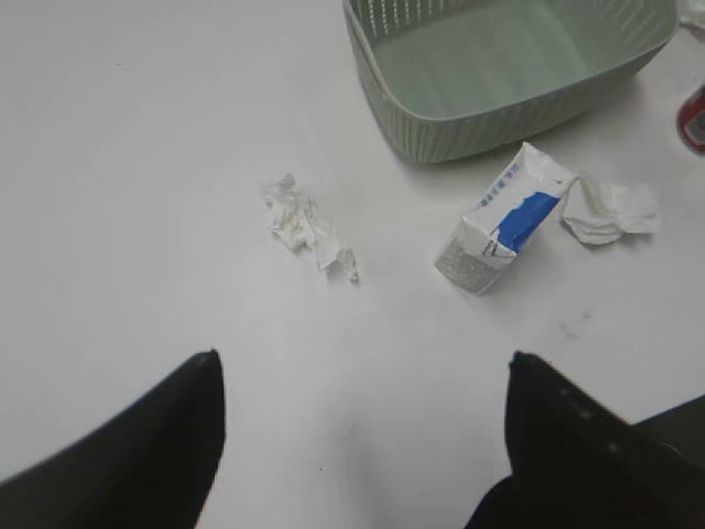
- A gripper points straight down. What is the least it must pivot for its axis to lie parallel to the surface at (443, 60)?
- roughly 89 deg
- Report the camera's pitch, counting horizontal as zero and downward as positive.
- roughly 74 deg
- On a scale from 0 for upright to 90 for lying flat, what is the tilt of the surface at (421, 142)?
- roughly 9 deg
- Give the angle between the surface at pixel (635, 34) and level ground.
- roughly 88 deg
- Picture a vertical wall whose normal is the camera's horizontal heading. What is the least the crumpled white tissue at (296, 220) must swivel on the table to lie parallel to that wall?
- roughly 44 deg
